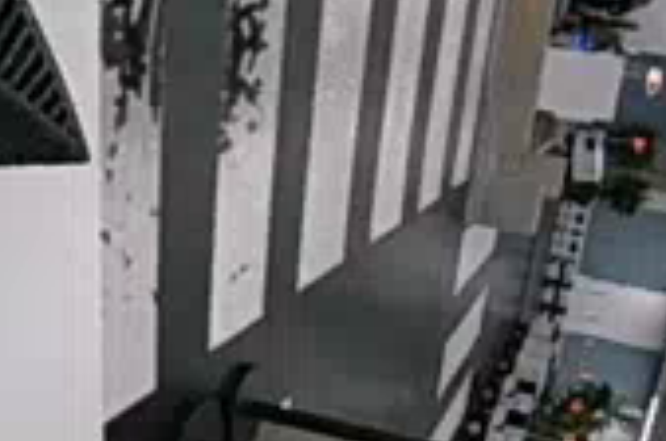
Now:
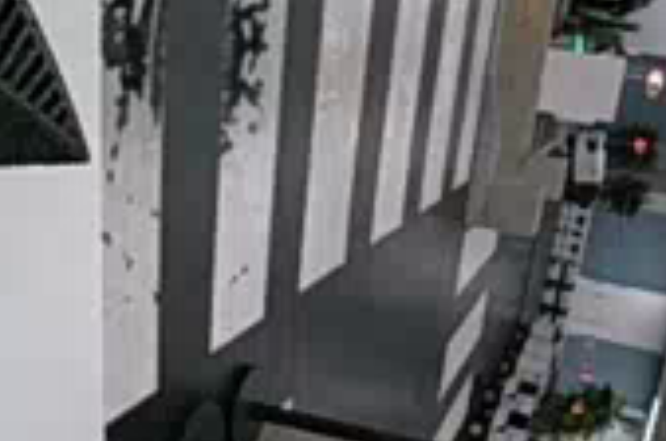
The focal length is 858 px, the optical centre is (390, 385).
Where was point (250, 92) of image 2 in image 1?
[249, 91]
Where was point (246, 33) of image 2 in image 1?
[245, 32]
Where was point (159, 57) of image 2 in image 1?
[158, 56]
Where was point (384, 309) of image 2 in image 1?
[382, 307]
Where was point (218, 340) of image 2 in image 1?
[217, 339]
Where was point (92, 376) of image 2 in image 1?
[90, 375]
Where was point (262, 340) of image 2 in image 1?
[260, 339]
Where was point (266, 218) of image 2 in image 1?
[264, 217]
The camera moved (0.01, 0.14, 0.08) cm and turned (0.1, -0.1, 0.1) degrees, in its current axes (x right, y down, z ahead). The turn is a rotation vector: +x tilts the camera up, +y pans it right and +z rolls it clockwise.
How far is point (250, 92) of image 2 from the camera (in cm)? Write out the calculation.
Match in image 1: (249, 91)
Lens distortion: small
With the camera's turn undone = (249, 91) rotated by (-0.1, 0.1, -0.1) degrees = (250, 93)
Parallax in y = 93 - 92 = 1 px, too small to triangulate
Estimated depth: about 256.2 cm
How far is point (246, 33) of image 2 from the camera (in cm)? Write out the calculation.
Match in image 1: (245, 32)
Lens distortion: small
With the camera's turn undone = (245, 32) rotated by (-0.1, 0.1, -0.1) degrees = (246, 34)
Parallax in y = 34 - 33 = 1 px, too small to triangulate
Estimated depth: about 243.8 cm
